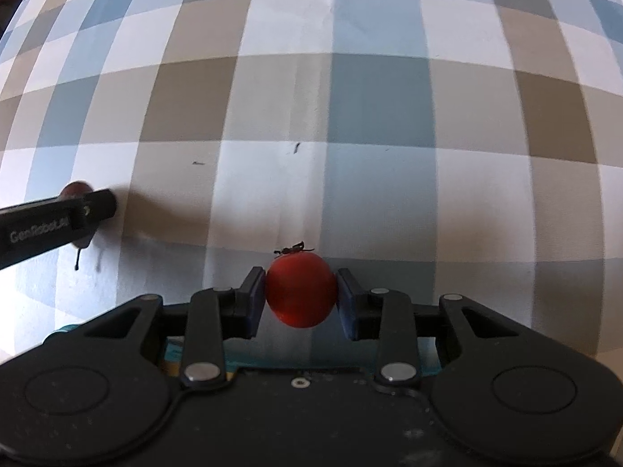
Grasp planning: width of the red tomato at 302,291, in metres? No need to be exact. about 0.03 metres
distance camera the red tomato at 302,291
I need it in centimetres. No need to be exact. about 13 centimetres
